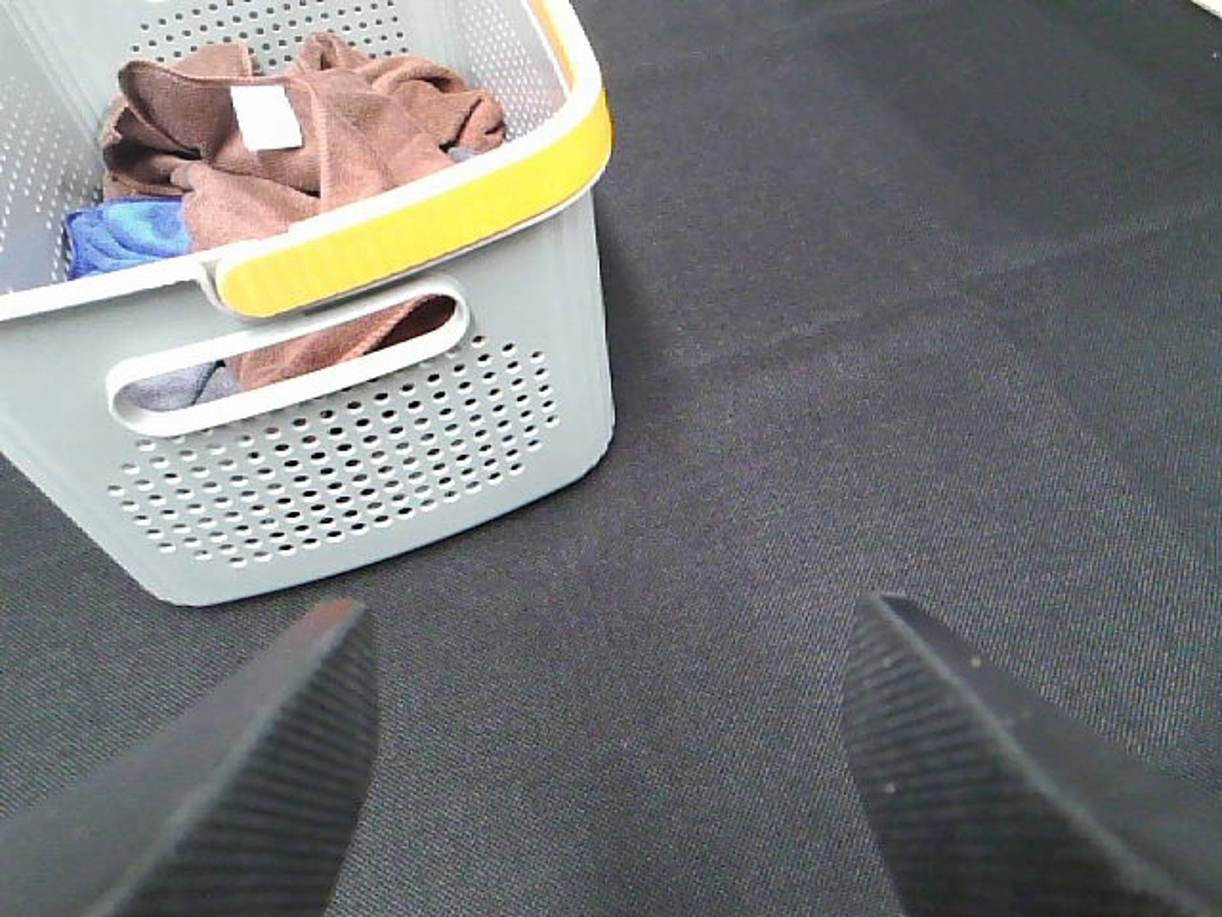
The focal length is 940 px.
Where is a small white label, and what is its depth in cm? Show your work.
Position in the image: (270, 119)
Opposite edges: (238, 122), (294, 111)
Span in pixels = sqrt((294 - 238)^2 + (122 - 111)^2) = 57 px
Actual span: about 2.7 cm
Distance from the camera = focal length * actual span / span in pixels = 940 * 2.7 / 57 = 44.5 cm
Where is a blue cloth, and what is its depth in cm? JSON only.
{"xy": [125, 234], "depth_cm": 48.1}
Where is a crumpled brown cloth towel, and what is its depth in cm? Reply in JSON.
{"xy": [327, 125], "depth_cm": 46.4}
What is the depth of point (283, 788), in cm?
9.0
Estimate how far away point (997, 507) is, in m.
0.418
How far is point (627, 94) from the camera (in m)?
0.673
